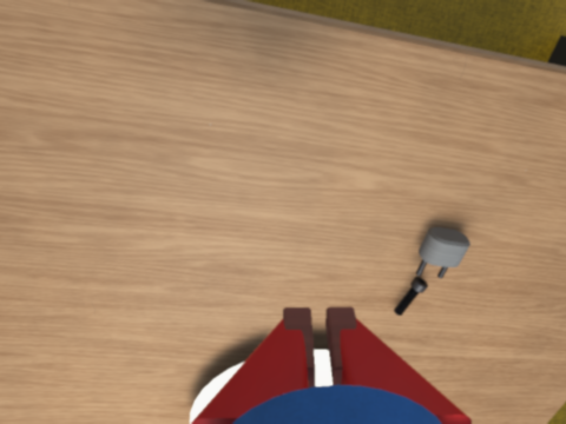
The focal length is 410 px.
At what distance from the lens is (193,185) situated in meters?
0.272

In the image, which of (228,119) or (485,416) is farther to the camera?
(485,416)

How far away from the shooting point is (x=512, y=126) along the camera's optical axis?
266 millimetres

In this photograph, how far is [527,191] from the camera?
0.968 ft

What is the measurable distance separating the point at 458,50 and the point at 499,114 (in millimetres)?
55

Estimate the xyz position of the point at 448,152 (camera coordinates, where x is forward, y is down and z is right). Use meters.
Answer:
(0.273, -0.041, 0.113)

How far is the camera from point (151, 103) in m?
0.241

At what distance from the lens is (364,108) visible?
0.252 meters

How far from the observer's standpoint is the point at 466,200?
29.5 centimetres

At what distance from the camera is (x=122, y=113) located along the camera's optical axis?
0.797ft

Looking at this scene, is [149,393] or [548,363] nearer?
[149,393]

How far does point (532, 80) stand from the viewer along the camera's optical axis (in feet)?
0.823

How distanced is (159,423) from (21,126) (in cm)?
31.0

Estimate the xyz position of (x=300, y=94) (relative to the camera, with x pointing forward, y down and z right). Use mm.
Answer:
(245, -71, 10)

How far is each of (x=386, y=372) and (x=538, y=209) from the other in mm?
259

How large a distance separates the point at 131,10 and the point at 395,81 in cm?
15.3

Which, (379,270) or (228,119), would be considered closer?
(228,119)
